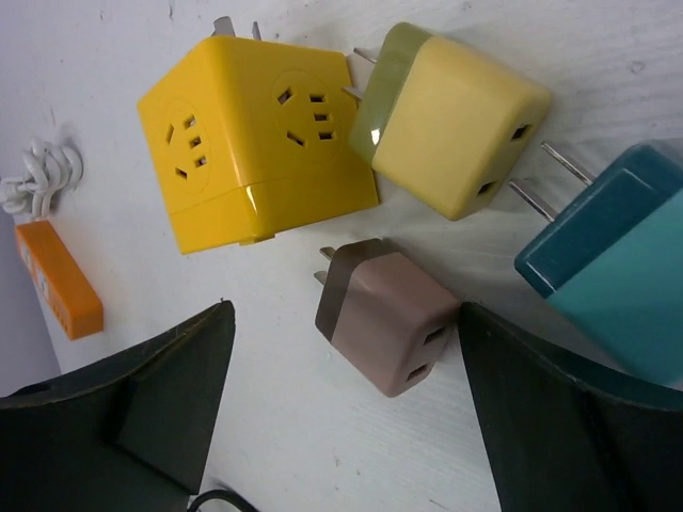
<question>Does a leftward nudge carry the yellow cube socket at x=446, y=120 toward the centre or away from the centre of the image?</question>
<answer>toward the centre</answer>
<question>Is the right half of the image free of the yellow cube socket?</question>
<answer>no</answer>
